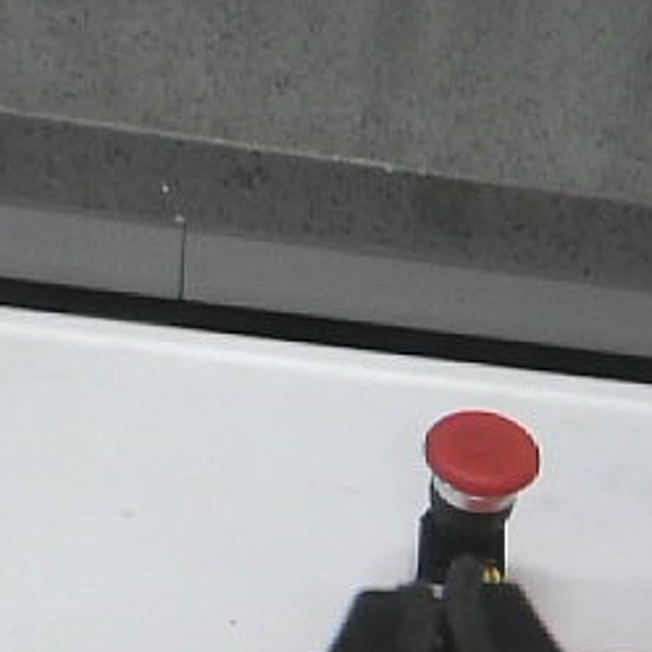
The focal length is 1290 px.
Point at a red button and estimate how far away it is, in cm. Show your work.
Position in the image: (482, 456)
Edges: (427, 454), (537, 454)
Span in the image = 537 - 427 = 110 px
Physical span ≈ 3.7 cm
Distance = focal length * physical span / span in the image = 1290 * 3.7 / 110 = 43.4 cm
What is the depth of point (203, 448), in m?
0.513
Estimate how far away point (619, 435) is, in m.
0.562
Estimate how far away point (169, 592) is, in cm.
45.3
